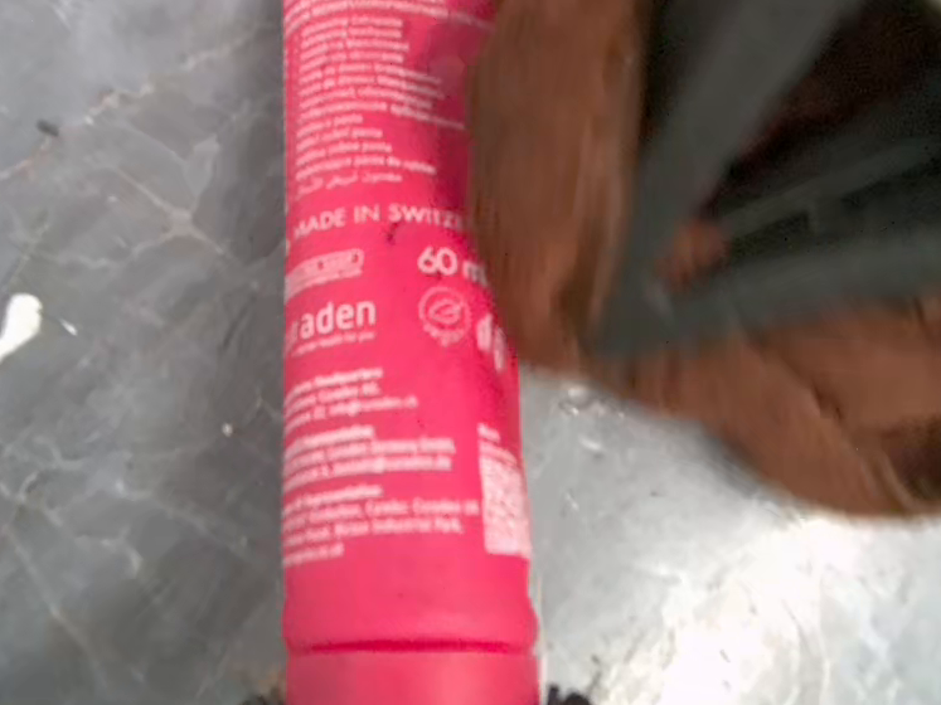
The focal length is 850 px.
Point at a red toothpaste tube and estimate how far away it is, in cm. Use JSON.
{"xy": [412, 679], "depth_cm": 8.2}
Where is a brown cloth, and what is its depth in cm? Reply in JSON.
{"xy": [874, 407], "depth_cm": 12.9}
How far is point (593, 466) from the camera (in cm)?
13.6
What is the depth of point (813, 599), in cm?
13.4
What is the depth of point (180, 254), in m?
0.14
